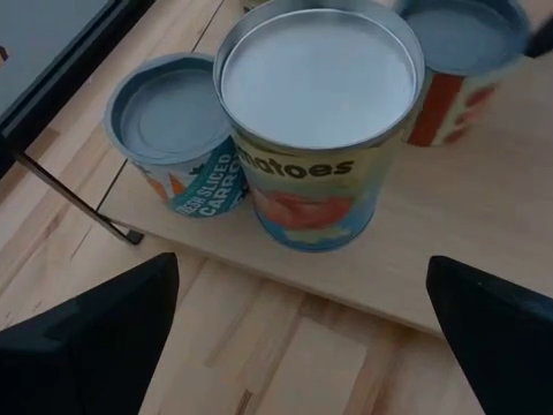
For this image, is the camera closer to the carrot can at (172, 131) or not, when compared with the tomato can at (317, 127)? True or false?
false
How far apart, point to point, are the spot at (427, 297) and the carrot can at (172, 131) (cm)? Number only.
14.6
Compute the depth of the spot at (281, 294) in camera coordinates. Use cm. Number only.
23.2
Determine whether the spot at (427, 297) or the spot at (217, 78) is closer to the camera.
spot at (217, 78)
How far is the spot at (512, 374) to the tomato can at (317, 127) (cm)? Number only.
7.8
